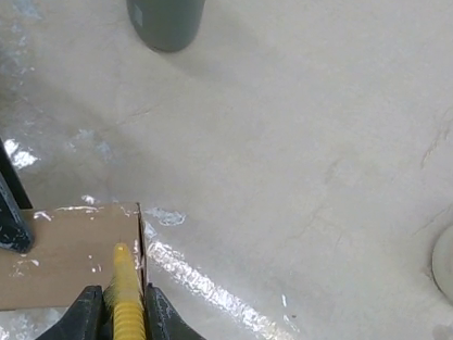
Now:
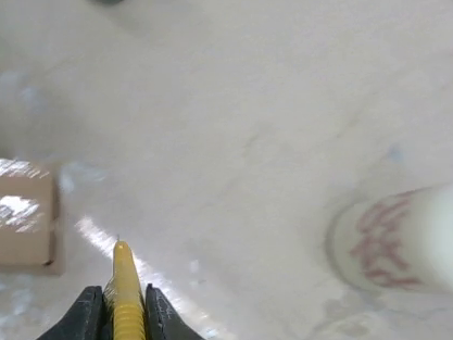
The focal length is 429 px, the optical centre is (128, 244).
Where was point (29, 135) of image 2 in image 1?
[108, 186]
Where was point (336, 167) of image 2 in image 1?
[428, 183]
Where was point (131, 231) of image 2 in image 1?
[217, 270]
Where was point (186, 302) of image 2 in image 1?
[280, 338]
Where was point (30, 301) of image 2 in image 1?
out of view
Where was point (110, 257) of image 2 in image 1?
[197, 299]
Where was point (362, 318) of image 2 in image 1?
out of view
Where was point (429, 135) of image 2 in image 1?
out of view
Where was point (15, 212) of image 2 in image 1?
moved
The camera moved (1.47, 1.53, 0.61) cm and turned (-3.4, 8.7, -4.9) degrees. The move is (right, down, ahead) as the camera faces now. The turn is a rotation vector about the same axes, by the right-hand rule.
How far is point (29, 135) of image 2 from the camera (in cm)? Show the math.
In image 1: (108, 186)
Lens distortion: small
Corrected for the turn = (108, 186) rotated by (3.4, -8.7, 4.9) degrees = (48, 154)
Shift in x = 48 - 29 = 19 px
Pixels from centre = 48 - 128 = -80 px
Depth = (focal length * move right - pixels from centre * move ahead) / shift = (429 * 1.47 - (-80) * 0.61) / 19 = (630.63 - (-48.8)) / 19 = 679.43 / 19 = 35.8 cm
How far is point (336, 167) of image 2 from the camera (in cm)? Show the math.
In image 1: (428, 183)
Lens distortion: too large to triangulate
Depth by eye ~ 38.0 cm
